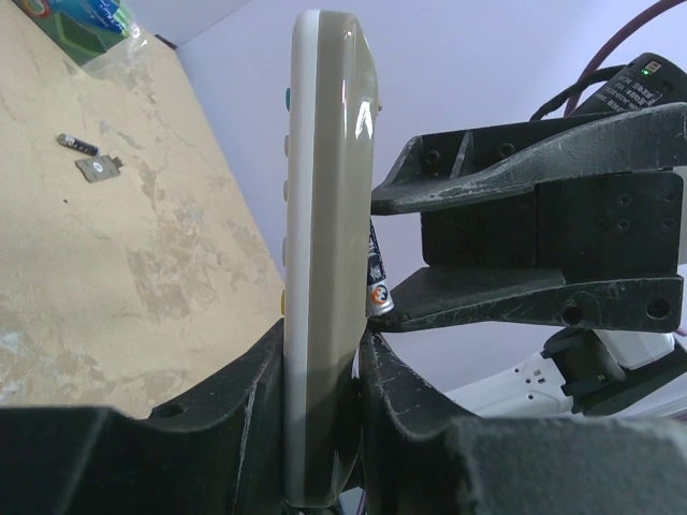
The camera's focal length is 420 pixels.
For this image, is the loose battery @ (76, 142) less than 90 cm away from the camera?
Yes
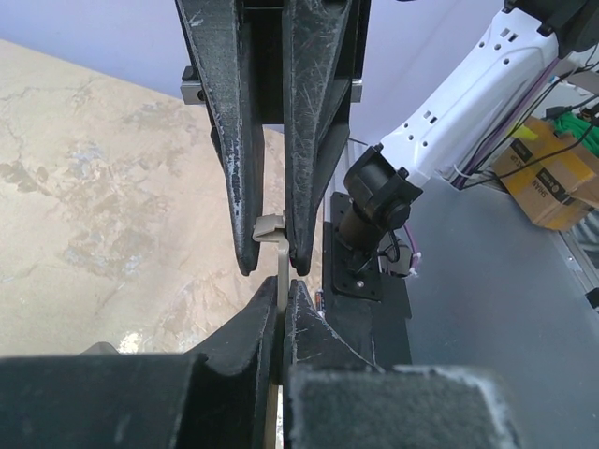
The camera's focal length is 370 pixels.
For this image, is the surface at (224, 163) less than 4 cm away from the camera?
No
